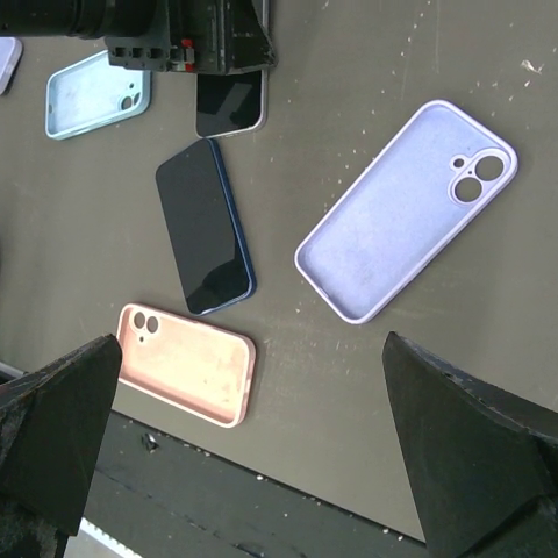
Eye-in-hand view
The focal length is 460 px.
whats the distance gripper tips -> the phone at pixel [214, 267]
(A) 0.783m
(B) 0.243m
(C) 0.530m
(D) 0.359m
(B) 0.243m

Compute the distance along the gripper's forward axis from the finger tips to the lavender case at pixel [406, 208].
(A) 0.085m
(B) 0.158m
(B) 0.158m

how much do we shift the wrist sideways to center the fingers on the lavender case at pixel [406, 208]
(A) 0.102m to the left
(B) 0.102m to the right
(B) 0.102m to the right

